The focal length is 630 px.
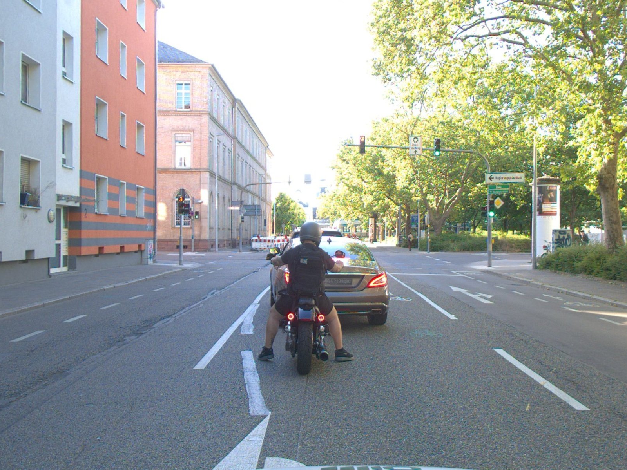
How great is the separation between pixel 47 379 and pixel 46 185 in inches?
533

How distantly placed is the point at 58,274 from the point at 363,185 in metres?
58.0

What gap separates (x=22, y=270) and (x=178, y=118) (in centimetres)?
3178

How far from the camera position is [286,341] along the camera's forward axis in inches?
266

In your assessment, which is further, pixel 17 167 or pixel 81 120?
pixel 81 120

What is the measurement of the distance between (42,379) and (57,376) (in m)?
0.16

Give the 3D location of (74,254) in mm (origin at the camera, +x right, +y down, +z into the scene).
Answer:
(-8249, 645, 22187)

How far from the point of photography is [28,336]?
9.86m

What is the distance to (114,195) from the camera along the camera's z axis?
1006 inches

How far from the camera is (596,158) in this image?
21441 mm

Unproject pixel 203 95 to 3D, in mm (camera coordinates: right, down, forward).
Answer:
(-8377, -10117, 48464)

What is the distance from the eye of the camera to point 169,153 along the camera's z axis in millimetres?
48550

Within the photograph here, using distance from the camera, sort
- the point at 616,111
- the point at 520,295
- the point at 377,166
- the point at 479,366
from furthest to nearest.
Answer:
the point at 377,166 → the point at 616,111 → the point at 520,295 → the point at 479,366

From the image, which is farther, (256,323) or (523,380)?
(256,323)

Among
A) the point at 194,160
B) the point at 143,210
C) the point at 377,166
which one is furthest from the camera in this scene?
the point at 377,166

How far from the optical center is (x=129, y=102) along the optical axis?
89.5ft

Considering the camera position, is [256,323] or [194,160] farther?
[194,160]

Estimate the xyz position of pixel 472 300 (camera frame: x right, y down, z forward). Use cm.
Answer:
(379, 148, 1499)

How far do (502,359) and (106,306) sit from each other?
8.99m

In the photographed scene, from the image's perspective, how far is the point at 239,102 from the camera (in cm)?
6075

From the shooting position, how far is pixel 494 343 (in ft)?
29.0

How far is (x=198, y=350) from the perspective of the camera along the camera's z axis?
8.45 metres

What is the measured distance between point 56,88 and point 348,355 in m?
16.1
